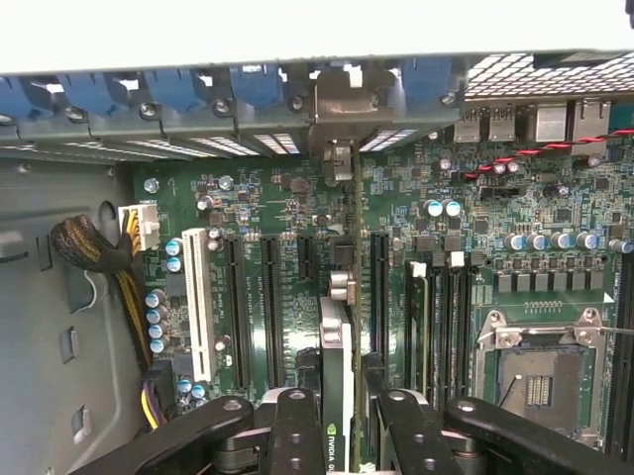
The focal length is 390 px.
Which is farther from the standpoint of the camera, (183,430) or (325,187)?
(325,187)

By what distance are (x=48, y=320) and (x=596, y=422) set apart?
300 millimetres

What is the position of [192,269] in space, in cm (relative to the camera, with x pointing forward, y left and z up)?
(21.0, 6.6, -1.5)

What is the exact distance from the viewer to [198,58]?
0.065 meters

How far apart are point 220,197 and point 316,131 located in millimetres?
114

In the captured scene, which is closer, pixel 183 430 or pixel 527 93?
pixel 183 430

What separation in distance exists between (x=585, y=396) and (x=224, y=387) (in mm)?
218

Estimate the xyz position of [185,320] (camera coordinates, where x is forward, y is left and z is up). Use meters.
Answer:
(0.227, 0.076, -0.045)

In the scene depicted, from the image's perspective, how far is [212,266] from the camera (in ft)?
0.724

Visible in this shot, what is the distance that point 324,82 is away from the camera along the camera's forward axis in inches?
4.13

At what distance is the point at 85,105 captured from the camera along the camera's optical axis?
96mm

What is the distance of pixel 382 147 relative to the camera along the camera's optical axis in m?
0.185

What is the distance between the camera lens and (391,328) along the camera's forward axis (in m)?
0.227

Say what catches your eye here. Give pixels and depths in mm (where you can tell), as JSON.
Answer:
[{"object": "gpu", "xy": [337, 356]}, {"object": "processor socket", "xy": [529, 370], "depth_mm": 229}, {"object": "blue clips", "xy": [255, 84], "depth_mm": 93}]

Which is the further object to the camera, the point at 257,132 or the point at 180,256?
the point at 180,256

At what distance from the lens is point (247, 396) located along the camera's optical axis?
0.234 meters

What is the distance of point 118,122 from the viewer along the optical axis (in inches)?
4.18

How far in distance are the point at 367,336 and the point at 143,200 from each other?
14.9cm
